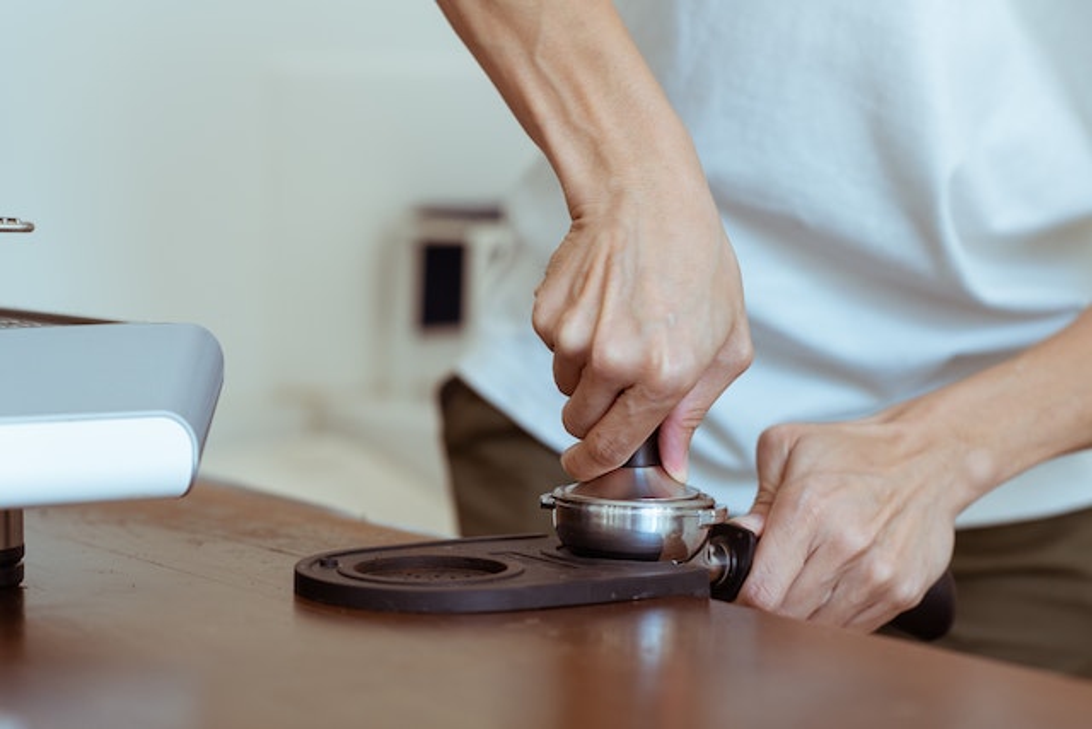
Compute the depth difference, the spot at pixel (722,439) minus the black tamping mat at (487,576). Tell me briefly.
Around 0.43 metres deeper.
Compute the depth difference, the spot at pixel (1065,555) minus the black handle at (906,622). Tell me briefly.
Around 0.26 metres deeper.
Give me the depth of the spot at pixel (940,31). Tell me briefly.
Somewhere near 1.33 metres.
